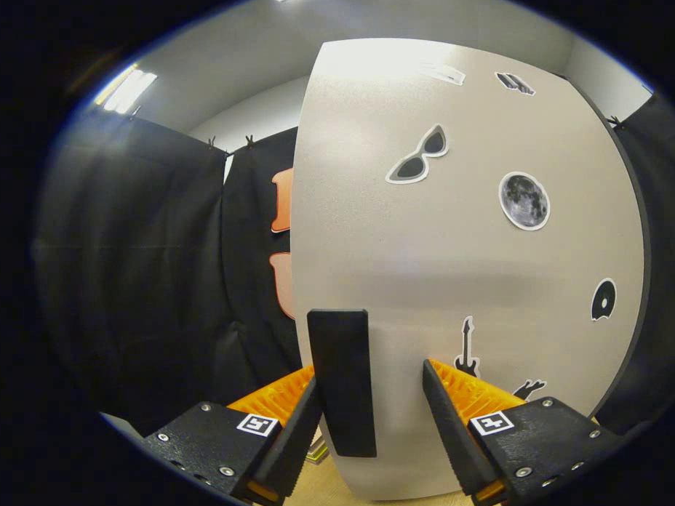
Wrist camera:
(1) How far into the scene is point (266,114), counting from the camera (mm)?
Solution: 1147
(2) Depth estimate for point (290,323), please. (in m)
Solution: 0.859
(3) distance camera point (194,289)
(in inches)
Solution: 34.3
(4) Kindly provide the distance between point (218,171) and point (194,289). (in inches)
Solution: 27.0
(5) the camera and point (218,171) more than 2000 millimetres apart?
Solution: no
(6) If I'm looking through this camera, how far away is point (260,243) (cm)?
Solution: 93.9
